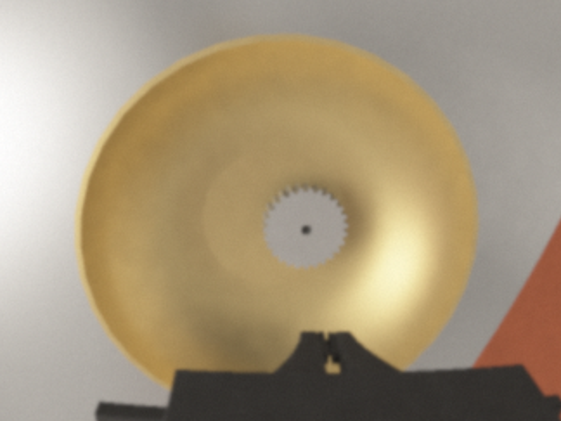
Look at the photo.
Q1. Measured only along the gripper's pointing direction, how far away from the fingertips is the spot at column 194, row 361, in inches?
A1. 3.4 inches

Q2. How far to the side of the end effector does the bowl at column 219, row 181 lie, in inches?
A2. left by 1.7 inches

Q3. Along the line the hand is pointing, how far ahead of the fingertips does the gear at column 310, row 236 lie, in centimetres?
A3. 10.6 centimetres

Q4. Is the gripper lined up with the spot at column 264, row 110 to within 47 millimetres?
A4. no

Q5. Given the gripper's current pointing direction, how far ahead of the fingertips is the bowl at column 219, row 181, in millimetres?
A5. 118 millimetres

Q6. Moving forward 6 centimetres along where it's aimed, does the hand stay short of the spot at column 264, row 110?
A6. yes

